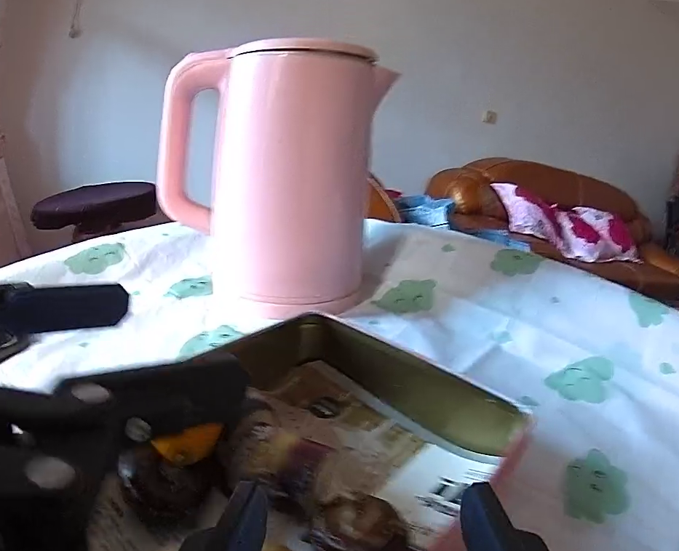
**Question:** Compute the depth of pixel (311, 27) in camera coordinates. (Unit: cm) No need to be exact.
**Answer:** 224 centimetres

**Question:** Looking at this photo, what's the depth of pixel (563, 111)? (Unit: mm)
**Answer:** 2892 millimetres

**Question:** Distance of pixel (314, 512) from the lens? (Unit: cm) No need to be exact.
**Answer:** 16 centimetres

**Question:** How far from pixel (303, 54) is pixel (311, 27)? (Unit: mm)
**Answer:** 2308 millimetres

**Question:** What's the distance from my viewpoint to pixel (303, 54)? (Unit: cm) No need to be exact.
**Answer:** 31 centimetres

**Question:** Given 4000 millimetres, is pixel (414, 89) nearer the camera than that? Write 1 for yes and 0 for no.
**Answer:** 1

